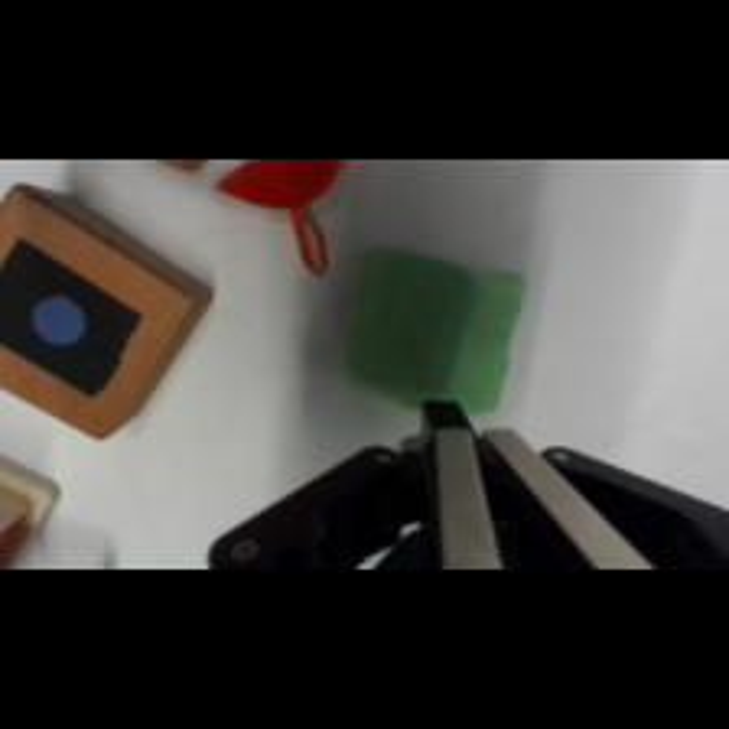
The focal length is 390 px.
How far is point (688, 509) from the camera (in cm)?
8.8
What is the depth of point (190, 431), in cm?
23.7
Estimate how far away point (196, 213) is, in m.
0.21
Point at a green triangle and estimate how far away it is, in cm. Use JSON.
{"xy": [431, 330], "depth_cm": 19.5}
